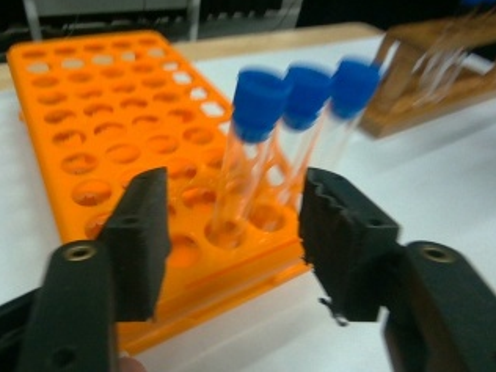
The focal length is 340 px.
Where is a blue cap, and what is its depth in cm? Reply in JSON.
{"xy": [262, 90], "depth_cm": 9.8}
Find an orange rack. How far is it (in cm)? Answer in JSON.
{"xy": [124, 110], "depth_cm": 21.0}
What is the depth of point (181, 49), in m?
0.453
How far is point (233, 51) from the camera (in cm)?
46.5
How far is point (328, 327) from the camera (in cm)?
17.3
